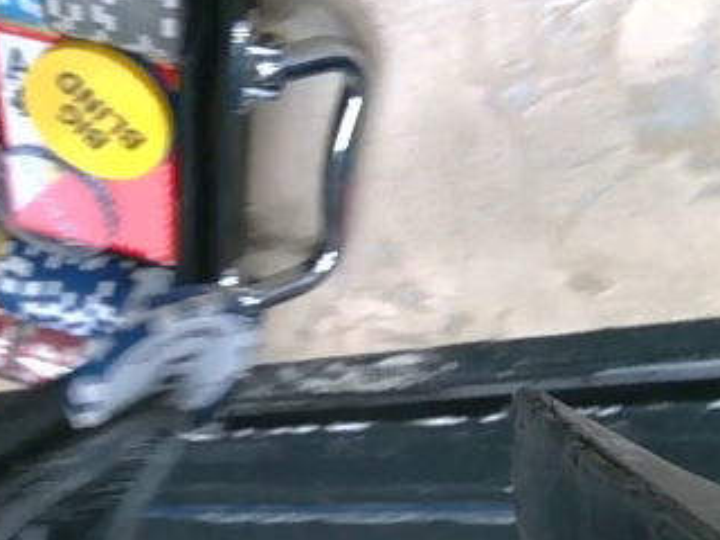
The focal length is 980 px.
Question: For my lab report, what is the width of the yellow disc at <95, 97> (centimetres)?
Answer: I'd say 4.9 cm.

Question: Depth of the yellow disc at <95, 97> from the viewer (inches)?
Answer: The yellow disc at <95, 97> sits about 11.8 in away.

